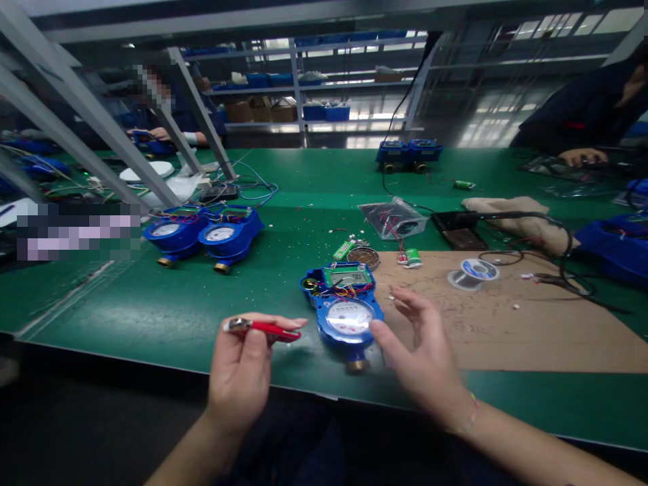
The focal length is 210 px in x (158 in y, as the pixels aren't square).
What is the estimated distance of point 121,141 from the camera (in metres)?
0.408

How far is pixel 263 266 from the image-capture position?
0.469 meters

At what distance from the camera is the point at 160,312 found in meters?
0.379

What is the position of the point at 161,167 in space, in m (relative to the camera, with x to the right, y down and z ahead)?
(-0.734, -0.449, 0.914)

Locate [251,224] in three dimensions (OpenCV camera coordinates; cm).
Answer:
(-15.9, -5.5, 45.2)

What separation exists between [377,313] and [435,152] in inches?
31.77

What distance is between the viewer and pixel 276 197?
0.707 metres

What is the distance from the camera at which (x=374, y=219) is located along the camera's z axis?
567 millimetres

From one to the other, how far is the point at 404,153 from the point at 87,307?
1.057 meters

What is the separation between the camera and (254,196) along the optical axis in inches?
28.15

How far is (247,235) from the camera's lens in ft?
1.453

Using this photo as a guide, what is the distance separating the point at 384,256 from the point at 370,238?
81 millimetres

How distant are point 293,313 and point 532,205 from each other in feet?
2.114

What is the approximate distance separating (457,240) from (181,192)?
87.7 cm

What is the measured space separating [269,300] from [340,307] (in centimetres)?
16.5

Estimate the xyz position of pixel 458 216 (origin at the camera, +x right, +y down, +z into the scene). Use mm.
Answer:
(311, -80, 507)

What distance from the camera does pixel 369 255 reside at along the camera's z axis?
447 millimetres

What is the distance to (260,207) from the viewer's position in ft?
2.160

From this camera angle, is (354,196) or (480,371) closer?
(480,371)
